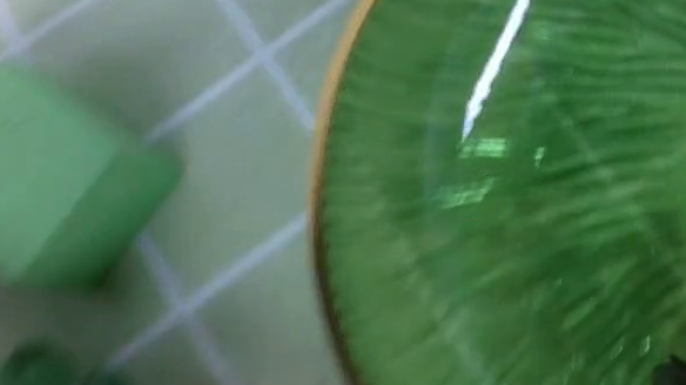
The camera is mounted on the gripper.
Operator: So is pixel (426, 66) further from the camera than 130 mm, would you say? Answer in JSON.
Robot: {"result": true}
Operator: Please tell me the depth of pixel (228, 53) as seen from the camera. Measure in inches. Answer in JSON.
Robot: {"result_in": 10.4}
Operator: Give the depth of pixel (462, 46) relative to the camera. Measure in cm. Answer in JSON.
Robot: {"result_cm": 23.1}
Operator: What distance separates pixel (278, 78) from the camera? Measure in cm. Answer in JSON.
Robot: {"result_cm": 25.9}
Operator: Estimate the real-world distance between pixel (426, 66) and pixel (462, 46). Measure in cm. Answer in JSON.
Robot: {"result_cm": 1.0}
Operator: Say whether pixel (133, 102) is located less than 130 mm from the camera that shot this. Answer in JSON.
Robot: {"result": false}
